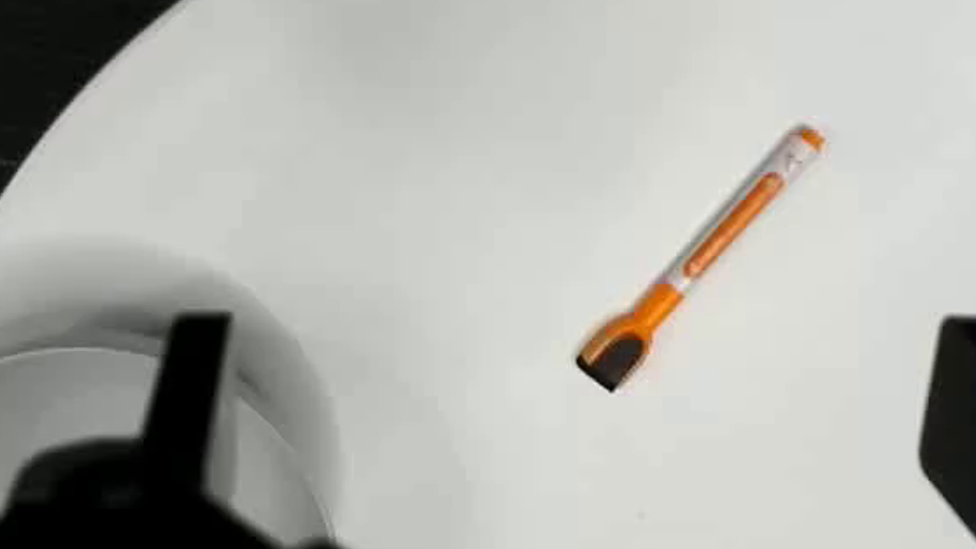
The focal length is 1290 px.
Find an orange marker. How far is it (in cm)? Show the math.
Pixel: (617, 348)
Opposite edges: (591, 375), (822, 138)
Apparent size = √((822 - 591)² + (375 - 138)²) = 331 px
Actual size ≈ 11.9 cm
Depth = focal length · actual size / apparent size = 1290 · 11.9 / 331 = 46.4 cm
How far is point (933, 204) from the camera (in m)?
0.470
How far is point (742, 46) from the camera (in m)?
0.457
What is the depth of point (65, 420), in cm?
48.2
